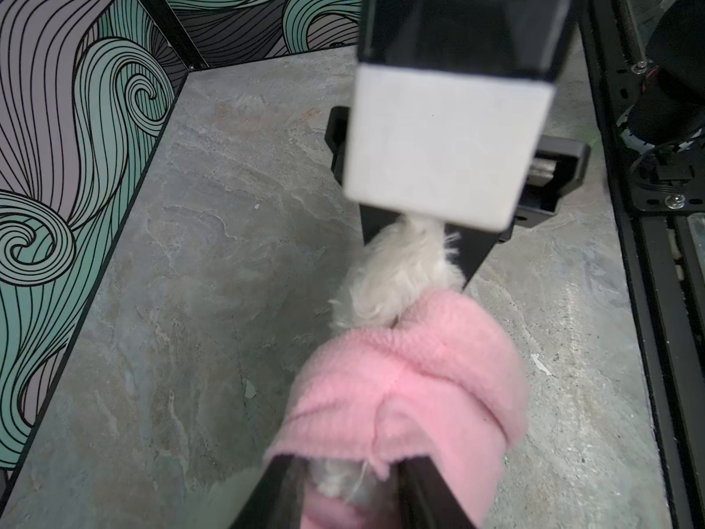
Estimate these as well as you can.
point (640,451) compared to the teddy bear at (396,275), nearer - The teddy bear at (396,275)
point (366,429) / the teddy bear at (396,275) distance - 5 centimeters
nearest pick (point (366,429), point (591,52)) - Point (366,429)
point (75,388) depth (from camera) - 41 centimeters
point (188,420)–point (75,388) distance - 20 centimeters
point (552,506) vs point (188,420) farther - Point (188,420)
point (430,432) z-depth - 9 centimeters
